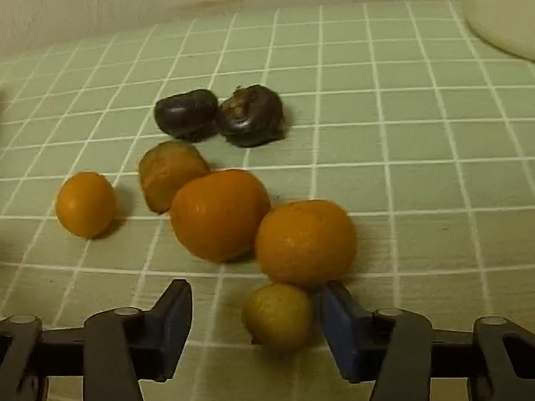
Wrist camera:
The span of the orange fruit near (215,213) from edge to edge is 0.042m.
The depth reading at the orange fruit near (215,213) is 0.189m.
